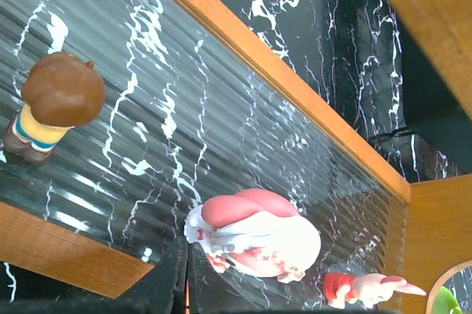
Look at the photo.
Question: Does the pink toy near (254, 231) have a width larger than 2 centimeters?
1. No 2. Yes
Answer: 2.

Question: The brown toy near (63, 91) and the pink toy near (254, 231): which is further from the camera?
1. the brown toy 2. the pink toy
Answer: 2.

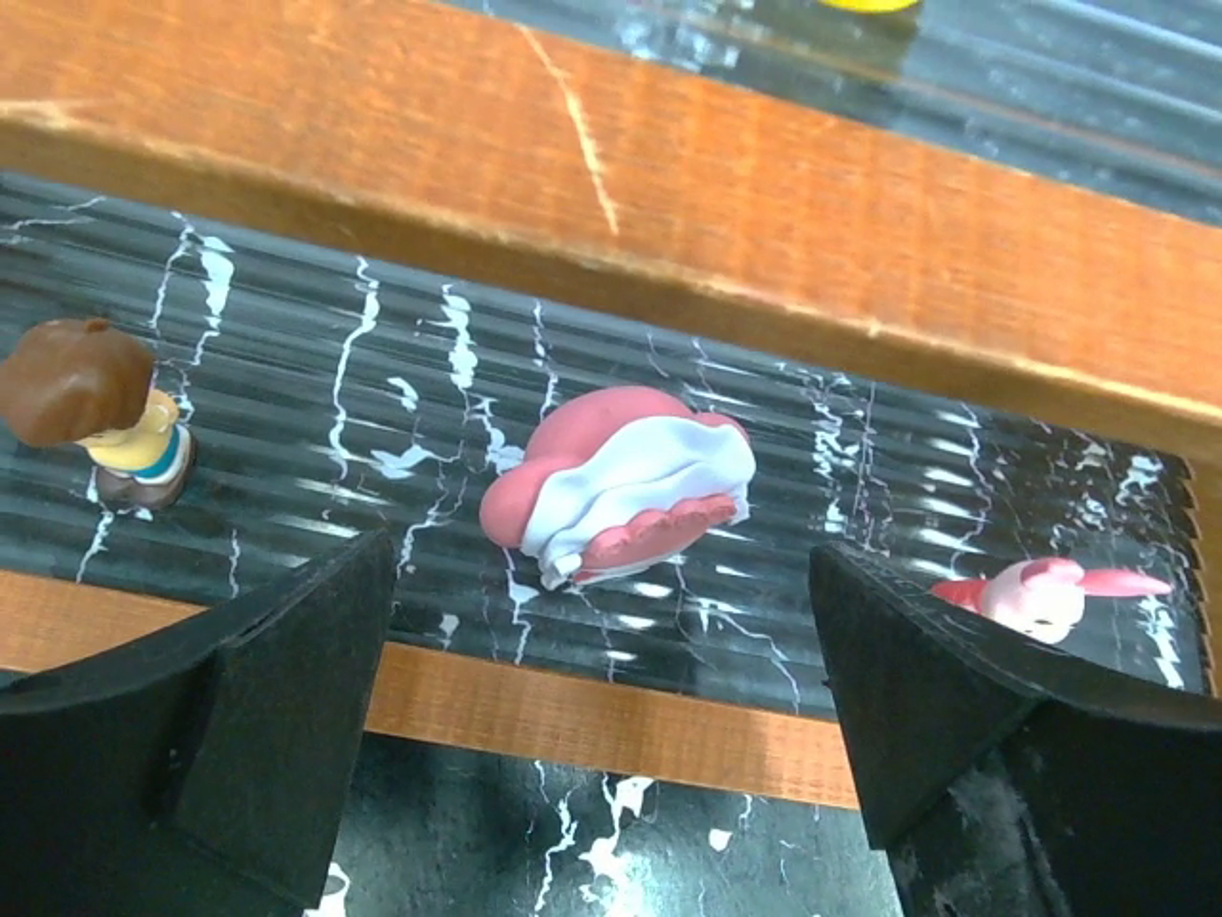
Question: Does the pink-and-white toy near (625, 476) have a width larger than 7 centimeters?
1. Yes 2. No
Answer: 2.

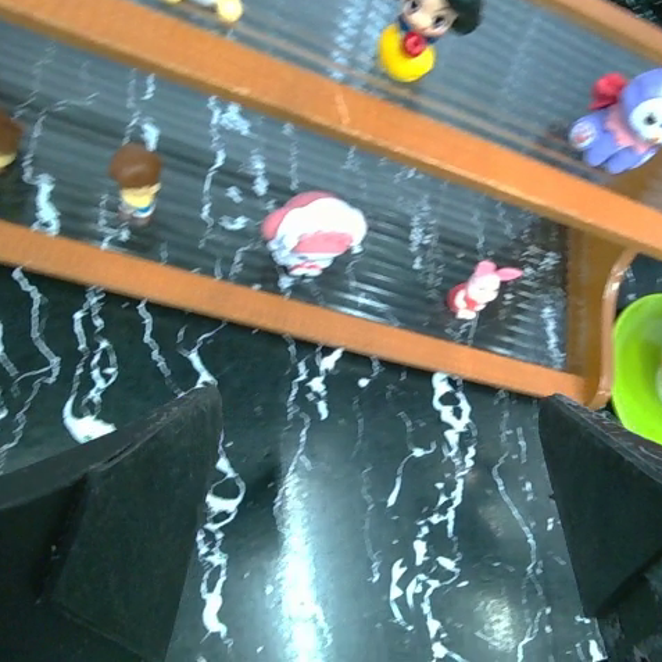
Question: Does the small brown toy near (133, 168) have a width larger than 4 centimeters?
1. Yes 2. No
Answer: 2.

